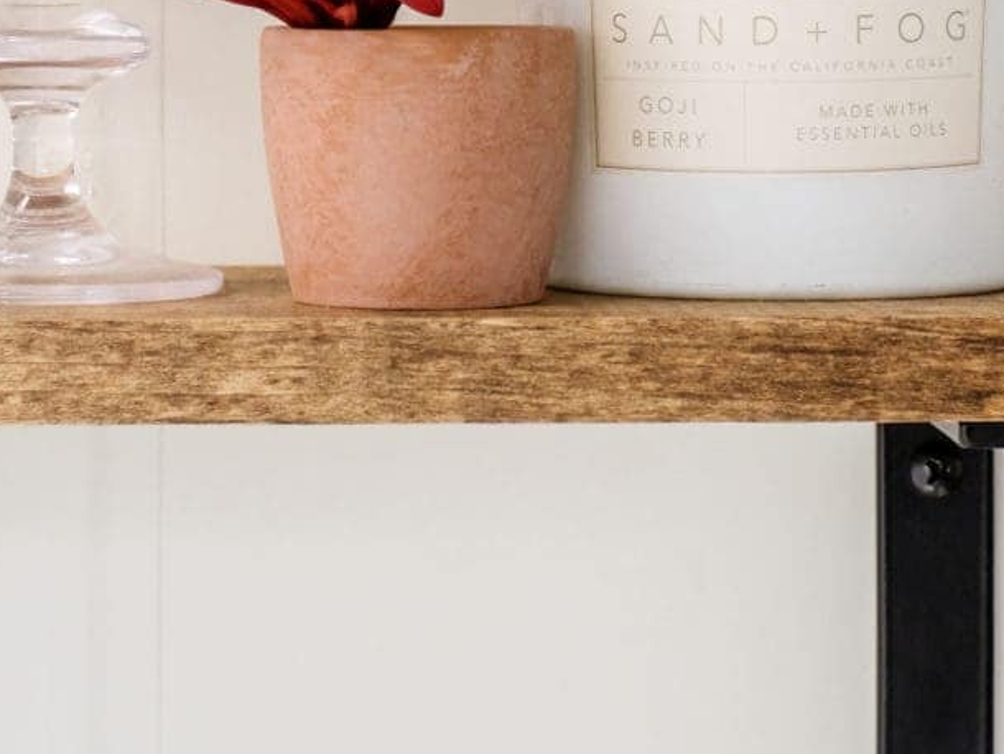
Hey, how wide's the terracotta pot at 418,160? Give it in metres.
About 0.06 m.
